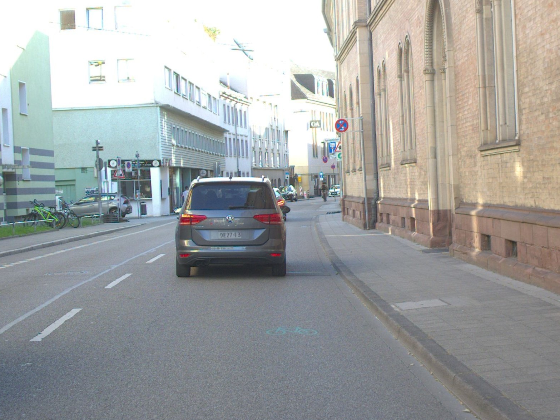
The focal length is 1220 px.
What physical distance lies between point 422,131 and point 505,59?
31.1 ft

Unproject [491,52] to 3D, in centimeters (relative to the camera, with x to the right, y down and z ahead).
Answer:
(315, -234, 1826)

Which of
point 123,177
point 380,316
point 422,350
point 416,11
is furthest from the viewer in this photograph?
point 123,177

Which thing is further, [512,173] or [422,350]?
[512,173]

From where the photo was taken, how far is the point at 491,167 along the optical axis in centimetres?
1869

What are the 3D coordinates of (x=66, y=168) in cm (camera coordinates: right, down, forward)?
(-983, -191, 5635)

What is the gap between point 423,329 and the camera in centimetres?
1182

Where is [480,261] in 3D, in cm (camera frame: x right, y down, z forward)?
(311, 79, 1896)

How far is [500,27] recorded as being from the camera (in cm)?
1819

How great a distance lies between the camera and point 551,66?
46.9ft

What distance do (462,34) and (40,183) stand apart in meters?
33.6

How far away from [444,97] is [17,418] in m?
16.6

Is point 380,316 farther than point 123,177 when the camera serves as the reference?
No

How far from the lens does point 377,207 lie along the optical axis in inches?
1387

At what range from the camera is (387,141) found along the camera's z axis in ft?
116

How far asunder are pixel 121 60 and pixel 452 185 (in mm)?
48636

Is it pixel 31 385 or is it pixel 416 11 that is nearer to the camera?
pixel 31 385

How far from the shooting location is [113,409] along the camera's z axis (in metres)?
8.26

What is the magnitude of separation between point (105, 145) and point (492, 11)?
53.5 metres

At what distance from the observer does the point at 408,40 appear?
29.0m

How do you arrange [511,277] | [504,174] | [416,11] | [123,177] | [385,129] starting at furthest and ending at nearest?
1. [123,177]
2. [385,129]
3. [416,11]
4. [504,174]
5. [511,277]

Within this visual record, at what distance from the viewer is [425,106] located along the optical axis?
26320 millimetres

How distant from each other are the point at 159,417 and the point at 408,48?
2214 centimetres
